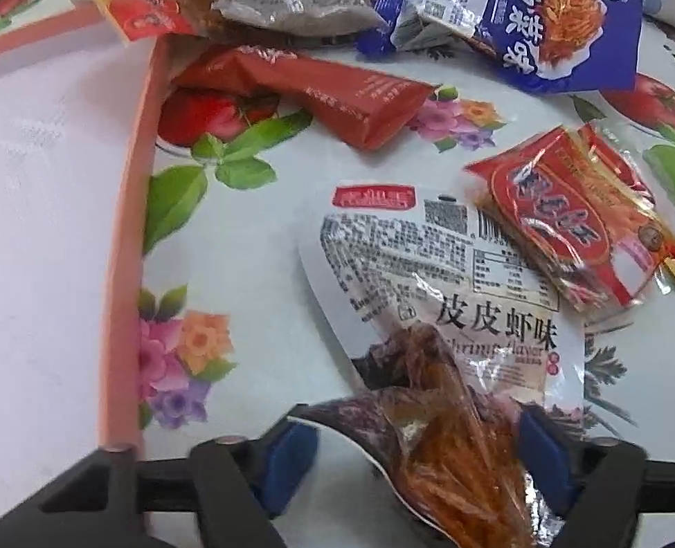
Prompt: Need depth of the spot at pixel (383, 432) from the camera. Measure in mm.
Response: 133

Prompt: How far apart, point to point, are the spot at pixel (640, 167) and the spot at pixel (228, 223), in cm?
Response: 20.7

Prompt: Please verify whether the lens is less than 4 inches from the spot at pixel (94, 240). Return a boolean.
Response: false

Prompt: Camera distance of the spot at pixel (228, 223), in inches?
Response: 8.5

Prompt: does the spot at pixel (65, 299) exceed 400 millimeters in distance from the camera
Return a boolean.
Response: false

